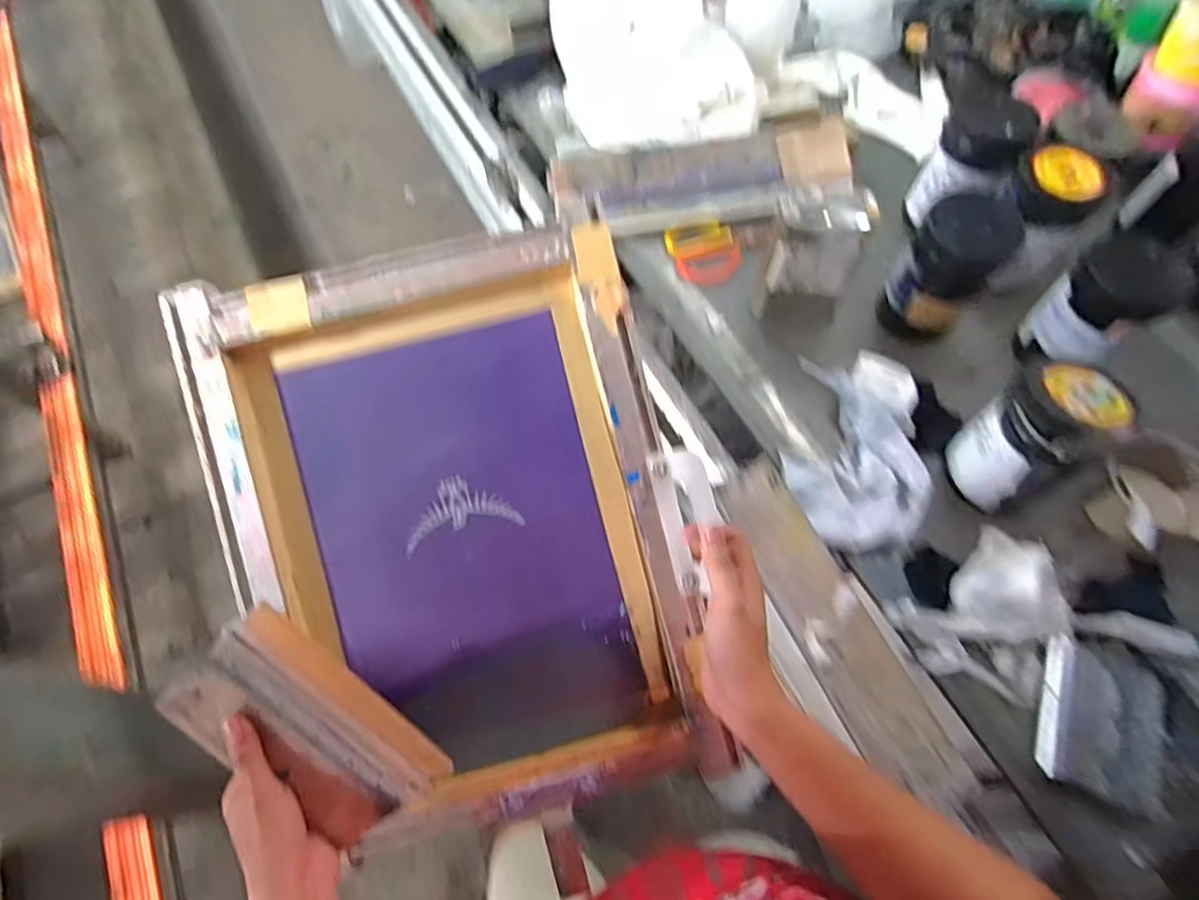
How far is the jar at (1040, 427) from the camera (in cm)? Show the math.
Edge pixels: (949, 482), (1113, 377)
True span ≈ 20.5 cm
Span in pixels = √((1113 - 949)² + (482 - 377)²) = 195 px
Focal length ≈ 630 px
Depth = focal length · true span / span in pixels = 630 · 20.5 / 195 = 66.2 cm
